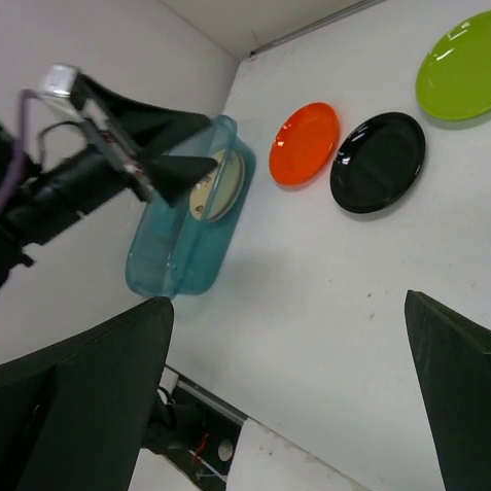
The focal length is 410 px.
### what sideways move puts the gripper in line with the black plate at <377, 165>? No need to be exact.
Right by 11 centimetres.

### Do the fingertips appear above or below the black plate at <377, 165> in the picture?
Below.

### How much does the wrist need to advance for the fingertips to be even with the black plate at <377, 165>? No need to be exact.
About 36 centimetres.

